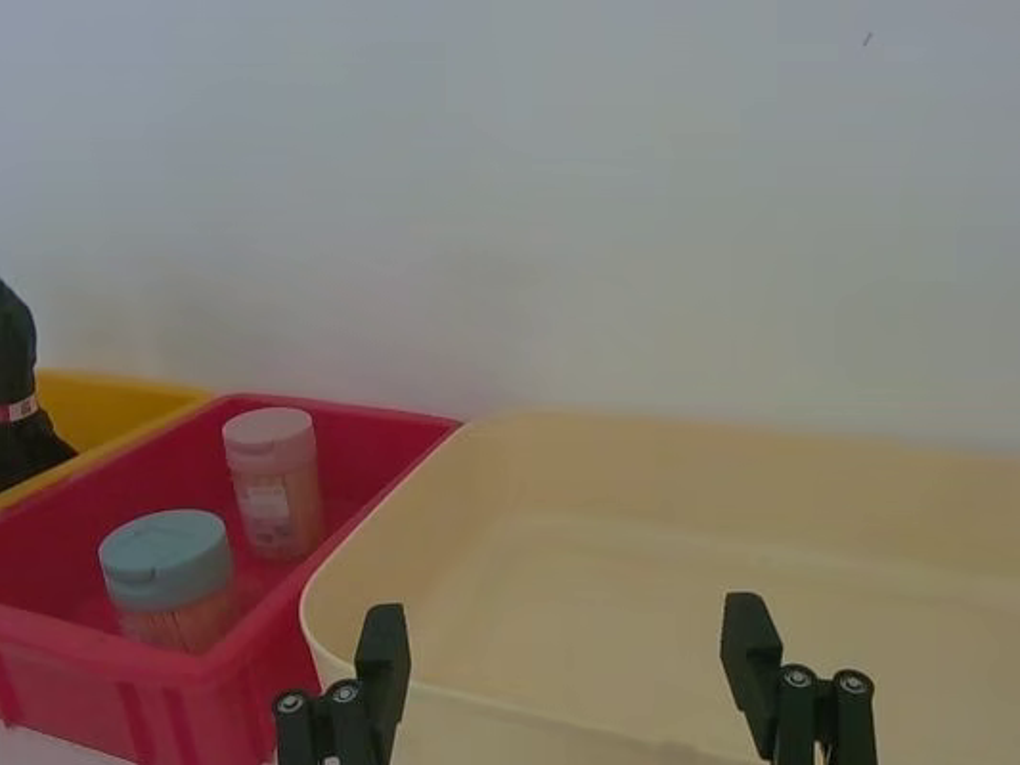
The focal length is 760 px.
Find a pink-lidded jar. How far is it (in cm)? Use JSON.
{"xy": [270, 440], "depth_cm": 41.3}
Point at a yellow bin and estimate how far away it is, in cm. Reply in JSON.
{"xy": [100, 412], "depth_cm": 54.2}
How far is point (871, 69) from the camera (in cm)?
35.3
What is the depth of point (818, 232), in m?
0.392
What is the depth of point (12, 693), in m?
0.319
